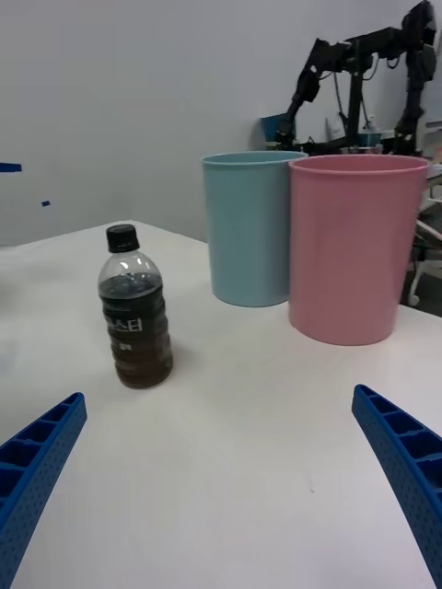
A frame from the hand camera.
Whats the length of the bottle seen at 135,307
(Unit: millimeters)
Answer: It comes to about 186 mm.
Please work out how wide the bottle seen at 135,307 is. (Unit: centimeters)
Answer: I'd put it at 6.6 cm.
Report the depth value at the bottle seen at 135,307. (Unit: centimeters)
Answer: 36.8 cm.
